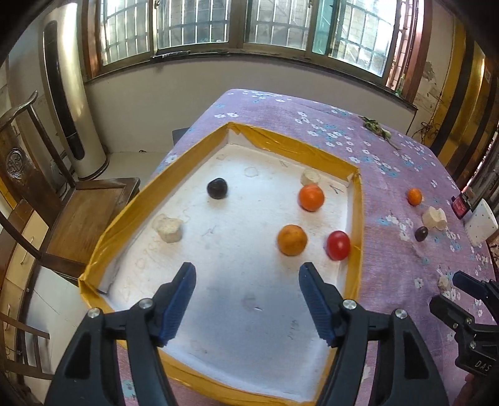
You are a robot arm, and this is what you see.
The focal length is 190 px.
Query: If the camera pans left, does the red fruit located at column 338, row 241 leave the frame later or earlier than whatever is at the centre right now?
Result: earlier
Query: If someone named the wrong side of the dark fruit located at column 217, row 188 for the red fruit located at column 338, row 241 from the camera's view, which side would the error say: right or left?
Result: left
